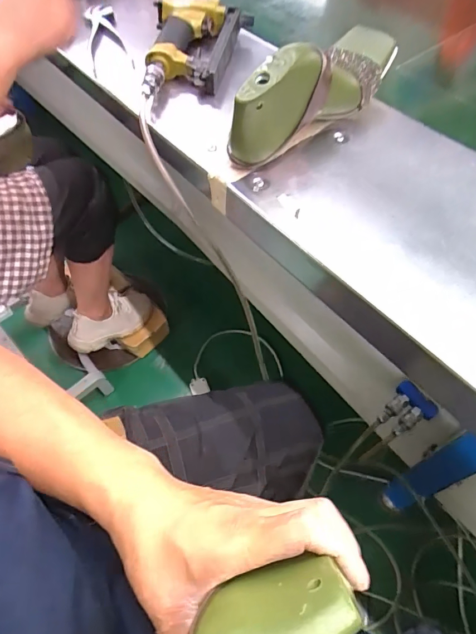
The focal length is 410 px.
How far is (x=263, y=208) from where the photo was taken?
421 millimetres

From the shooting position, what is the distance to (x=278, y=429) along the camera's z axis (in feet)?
1.681

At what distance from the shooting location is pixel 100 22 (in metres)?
0.640

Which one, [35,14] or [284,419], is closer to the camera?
[284,419]

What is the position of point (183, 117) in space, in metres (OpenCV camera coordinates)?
(-0.073, -0.268, 0.545)

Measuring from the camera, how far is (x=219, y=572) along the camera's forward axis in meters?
0.227

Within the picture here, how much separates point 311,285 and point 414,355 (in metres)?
0.117

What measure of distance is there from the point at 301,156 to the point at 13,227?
481 mm

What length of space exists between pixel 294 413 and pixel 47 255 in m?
0.506

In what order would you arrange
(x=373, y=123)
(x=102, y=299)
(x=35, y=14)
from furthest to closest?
(x=102, y=299)
(x=35, y=14)
(x=373, y=123)

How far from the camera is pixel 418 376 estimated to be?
358 millimetres

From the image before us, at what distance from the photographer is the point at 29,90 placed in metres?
1.468

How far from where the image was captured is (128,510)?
255 millimetres

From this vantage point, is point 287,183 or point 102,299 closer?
point 287,183

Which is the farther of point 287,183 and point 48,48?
point 48,48

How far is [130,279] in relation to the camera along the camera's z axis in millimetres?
1306

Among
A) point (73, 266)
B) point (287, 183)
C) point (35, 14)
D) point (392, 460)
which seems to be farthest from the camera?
point (73, 266)

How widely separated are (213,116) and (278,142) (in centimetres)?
16.1

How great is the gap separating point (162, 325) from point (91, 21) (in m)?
0.698

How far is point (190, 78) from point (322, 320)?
1.660 ft

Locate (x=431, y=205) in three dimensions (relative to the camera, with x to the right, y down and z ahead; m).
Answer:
(0.197, -0.114, 0.416)

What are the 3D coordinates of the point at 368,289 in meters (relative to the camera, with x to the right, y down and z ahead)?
(0.123, -0.025, 0.383)

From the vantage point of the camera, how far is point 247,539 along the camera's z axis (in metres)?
0.229
